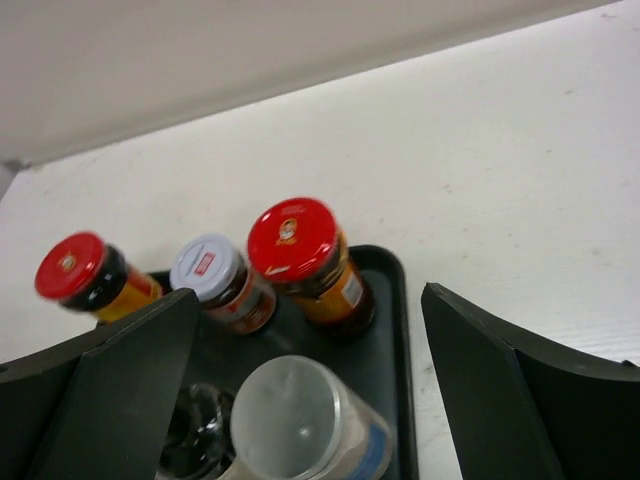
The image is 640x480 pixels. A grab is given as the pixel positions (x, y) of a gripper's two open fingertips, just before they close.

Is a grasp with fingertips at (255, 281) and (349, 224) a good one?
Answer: Yes

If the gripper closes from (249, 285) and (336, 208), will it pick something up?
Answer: Yes

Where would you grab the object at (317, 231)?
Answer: [[255, 292], [353, 224]]

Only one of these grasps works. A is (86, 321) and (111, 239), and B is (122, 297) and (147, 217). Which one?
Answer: A

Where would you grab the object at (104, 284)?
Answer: [[60, 321], [124, 240]]

